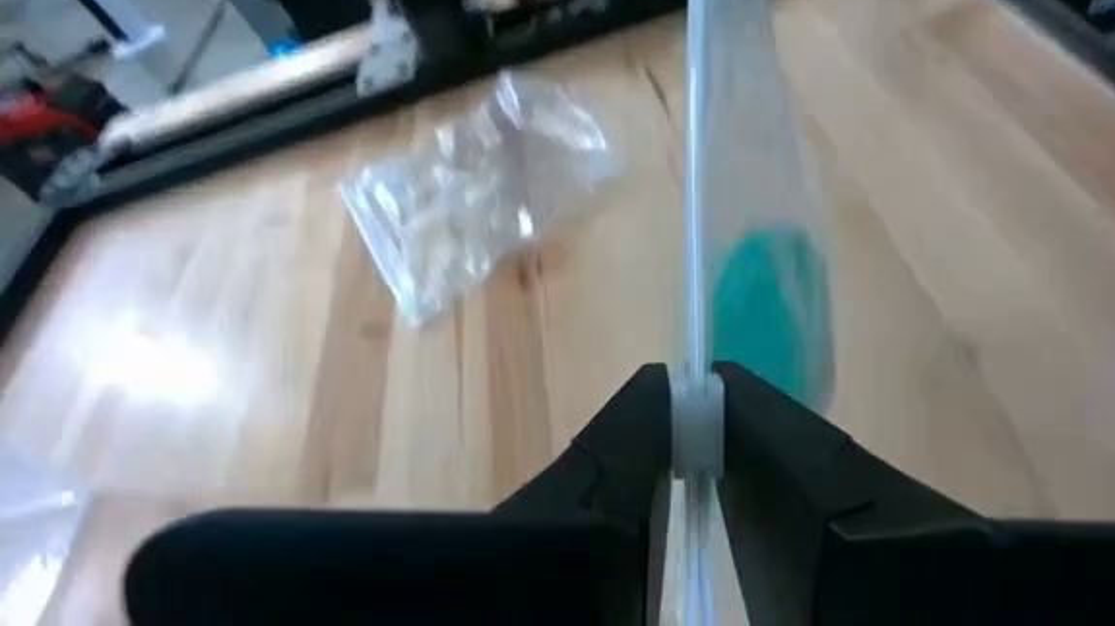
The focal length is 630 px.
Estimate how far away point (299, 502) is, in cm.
29.6
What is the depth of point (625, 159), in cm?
39.2
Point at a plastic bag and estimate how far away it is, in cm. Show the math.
Location: (454, 202)
Edge pixels: (373, 258), (587, 114)
Span in pixels = √((587 − 373)² + (258 − 114)²) = 258 px
Real span ≈ 16.6 cm
Distance from the camera = focal length × real span ÷ span in pixels = 630 × 16.6 ÷ 258 = 40.5 cm
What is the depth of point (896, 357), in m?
0.263
